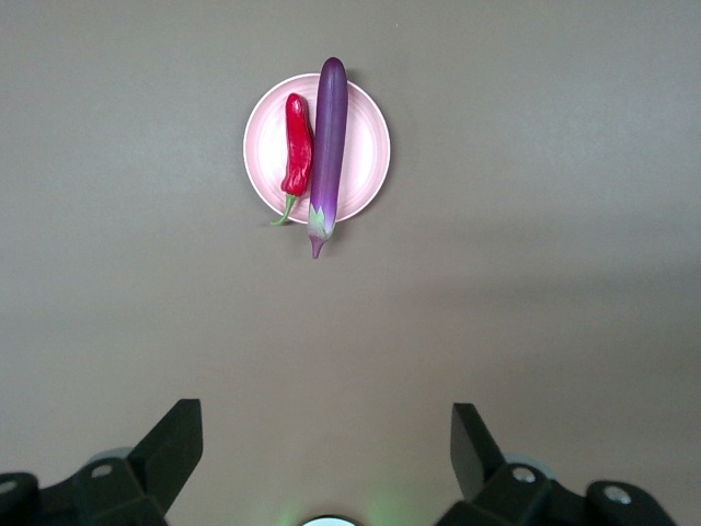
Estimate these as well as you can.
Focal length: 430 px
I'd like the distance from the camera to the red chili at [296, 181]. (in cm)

56.1

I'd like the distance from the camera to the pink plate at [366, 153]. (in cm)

59.2

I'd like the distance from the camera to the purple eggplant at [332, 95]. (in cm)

52.5

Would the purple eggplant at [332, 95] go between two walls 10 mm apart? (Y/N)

N

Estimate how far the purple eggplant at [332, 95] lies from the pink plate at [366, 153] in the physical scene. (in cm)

9.7

